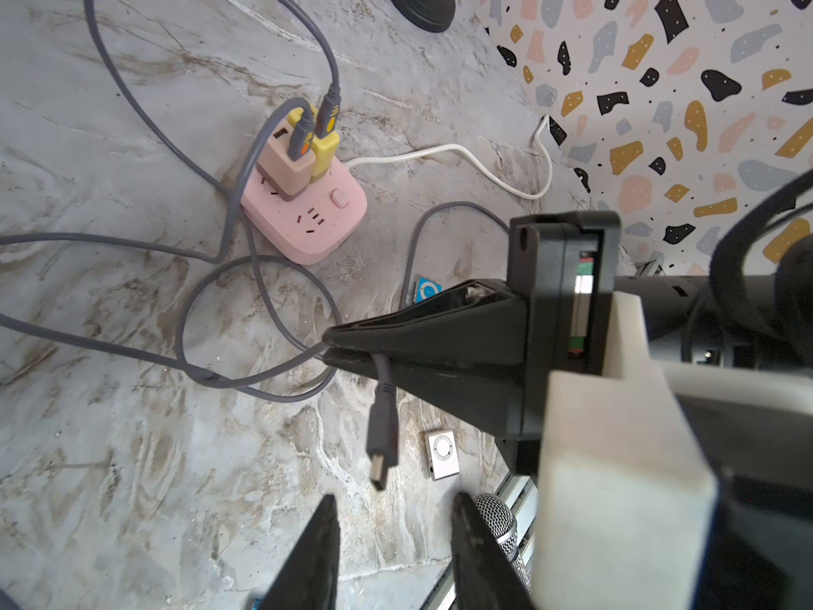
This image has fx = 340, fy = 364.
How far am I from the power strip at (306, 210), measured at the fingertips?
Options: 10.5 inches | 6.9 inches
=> 10.5 inches
